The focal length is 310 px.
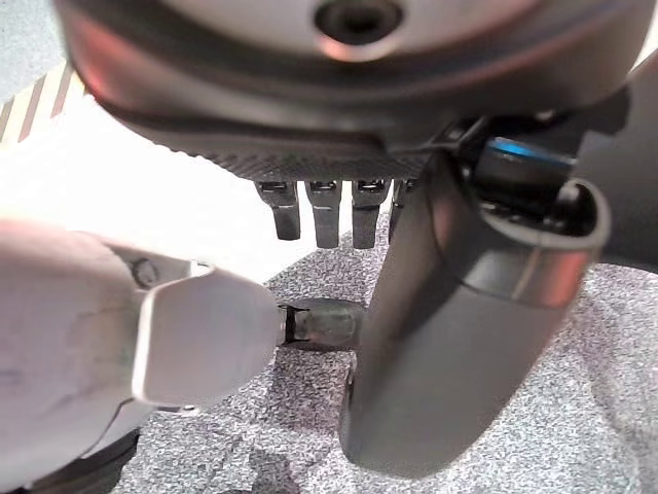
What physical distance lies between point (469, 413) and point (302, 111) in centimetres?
6.9

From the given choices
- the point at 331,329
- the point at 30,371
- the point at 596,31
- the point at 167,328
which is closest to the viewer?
the point at 596,31

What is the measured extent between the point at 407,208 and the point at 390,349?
3.1 cm

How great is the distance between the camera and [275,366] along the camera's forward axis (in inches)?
16.53

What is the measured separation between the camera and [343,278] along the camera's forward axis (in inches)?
17.36

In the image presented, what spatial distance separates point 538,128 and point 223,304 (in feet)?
0.44

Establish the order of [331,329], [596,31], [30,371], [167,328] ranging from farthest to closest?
[331,329] → [167,328] → [30,371] → [596,31]

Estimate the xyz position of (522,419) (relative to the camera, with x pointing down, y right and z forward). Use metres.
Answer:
(0.212, 0.239, 0.417)

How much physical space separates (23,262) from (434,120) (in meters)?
0.10

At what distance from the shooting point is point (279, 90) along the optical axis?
0.157 ft

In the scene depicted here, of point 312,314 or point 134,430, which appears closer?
point 134,430

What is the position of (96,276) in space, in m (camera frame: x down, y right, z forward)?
(0.005, -0.078, 0.099)

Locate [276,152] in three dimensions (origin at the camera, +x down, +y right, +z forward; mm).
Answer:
(-22, -14, 64)

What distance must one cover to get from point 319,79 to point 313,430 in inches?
17.09

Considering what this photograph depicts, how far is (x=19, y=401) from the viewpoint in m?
0.08

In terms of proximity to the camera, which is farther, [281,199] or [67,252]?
[281,199]

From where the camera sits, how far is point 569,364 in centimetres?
42.8

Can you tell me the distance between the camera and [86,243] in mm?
104

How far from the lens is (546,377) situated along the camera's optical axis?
1.396ft

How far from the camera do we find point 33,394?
0.08m

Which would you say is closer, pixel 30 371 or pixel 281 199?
pixel 30 371

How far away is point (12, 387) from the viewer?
2.99 inches

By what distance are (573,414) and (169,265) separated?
0.52 meters
